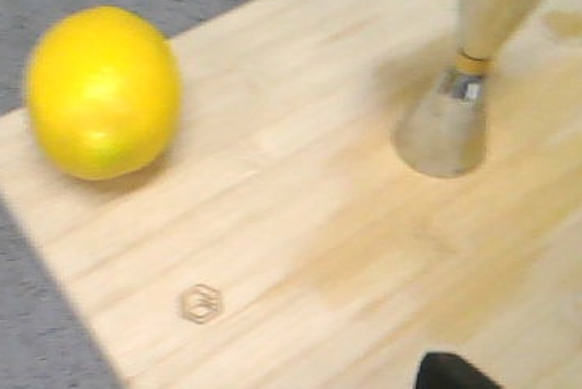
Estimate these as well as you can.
[request] open gripper how much for the lemon at (101, 69)?
(a) 4.1 cm (b) 6.1 cm (c) 9.0 cm
[reply] (b)
[request] From where this photo was taken, how far away is the lemon at (101, 69)?
(a) 18.7 cm (b) 30.1 cm (c) 11.5 cm (d) 7.2 cm
[reply] (b)
